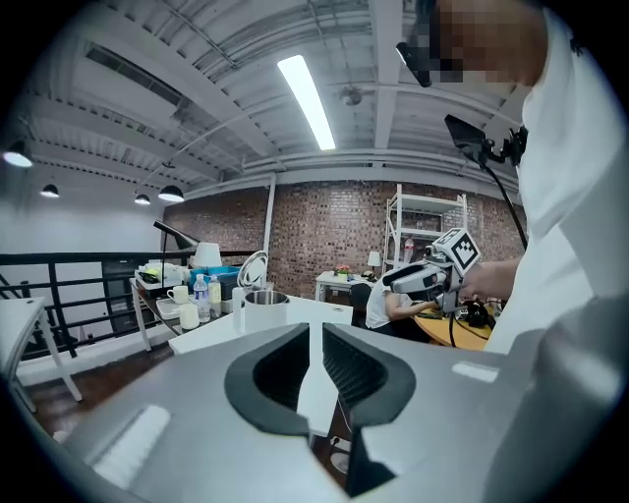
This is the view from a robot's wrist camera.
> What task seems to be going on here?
Someone seems to be operating hand-held grippers near a white table with a metal pot on it.
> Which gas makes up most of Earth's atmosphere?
Nitrogen
> The spot at <262, 301> vs the point at <375, 132>, which is nearer the lens? Answer in JSON.
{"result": "spot at <262, 301>"}
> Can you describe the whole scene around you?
You are looking past a pair of dark gripper fingers into a loft-like room with brick walls, exposed ceiling beams and hanging lamps. A person in white stands on the right near a second gripper carrying a black-and-white marker, and another person sits further back. A metal pot is on a white table ahead, with bottles, mugs and a lamp on a cluttered table to the left.
> How do the point at <434, 196> and the point at <316, 169> compare, which is closer to the camera? Answer in JSON.
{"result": "point at <434, 196>"}
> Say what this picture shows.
It shows a wide fisheye view from a gripper in a brick-walled room, with a person in white on the right and tables holding household items.
